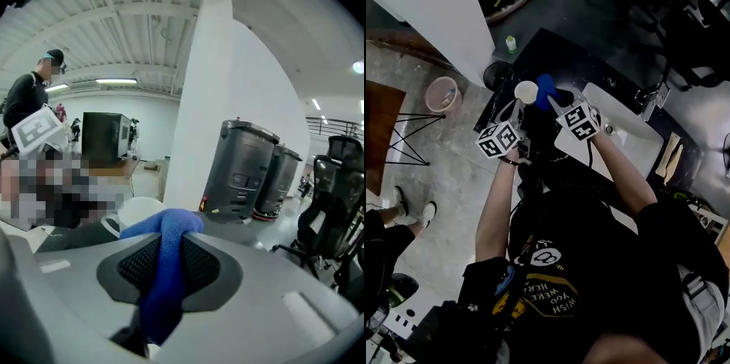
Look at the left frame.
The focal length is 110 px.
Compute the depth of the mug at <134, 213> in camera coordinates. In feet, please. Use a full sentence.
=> Along the camera's viewing axis, the mug at <134, 213> is 0.5 feet out.
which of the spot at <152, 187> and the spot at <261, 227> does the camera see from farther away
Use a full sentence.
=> Out of the spot at <152, 187> and the spot at <261, 227>, the one further from the camera is the spot at <152, 187>.
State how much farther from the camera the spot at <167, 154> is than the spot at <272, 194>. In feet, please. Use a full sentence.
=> The offset in depth of the spot at <167, 154> relative to the spot at <272, 194> is 9.6 feet.
